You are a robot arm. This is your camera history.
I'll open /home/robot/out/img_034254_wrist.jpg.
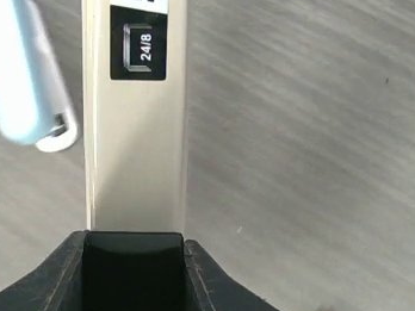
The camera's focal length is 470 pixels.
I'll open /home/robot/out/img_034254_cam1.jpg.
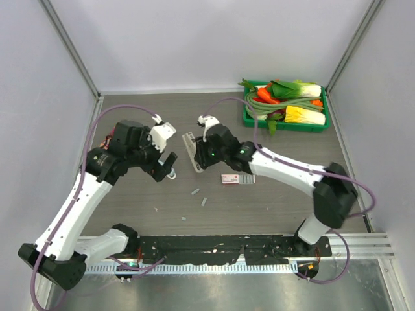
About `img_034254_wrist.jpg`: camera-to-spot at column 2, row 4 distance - 0.280 metres
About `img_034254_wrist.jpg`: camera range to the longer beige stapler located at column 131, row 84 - 0.126 metres
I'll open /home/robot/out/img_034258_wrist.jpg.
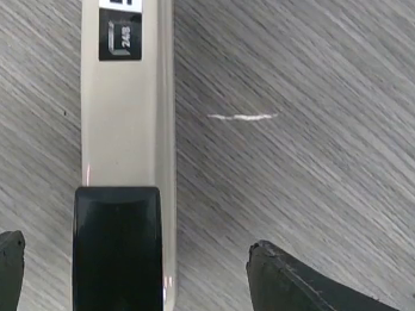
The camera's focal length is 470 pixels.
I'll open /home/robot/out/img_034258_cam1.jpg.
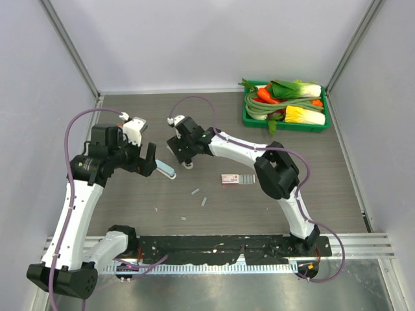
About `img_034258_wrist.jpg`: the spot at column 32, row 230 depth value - 0.186 metres
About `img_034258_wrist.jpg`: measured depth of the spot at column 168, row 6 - 0.167 metres
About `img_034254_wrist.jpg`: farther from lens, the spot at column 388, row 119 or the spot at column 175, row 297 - the spot at column 388, row 119
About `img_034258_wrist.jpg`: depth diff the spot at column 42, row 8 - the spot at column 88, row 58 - 0.037 metres
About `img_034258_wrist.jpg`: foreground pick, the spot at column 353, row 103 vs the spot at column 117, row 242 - the spot at column 117, row 242
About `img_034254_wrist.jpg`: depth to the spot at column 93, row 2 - 0.121 metres
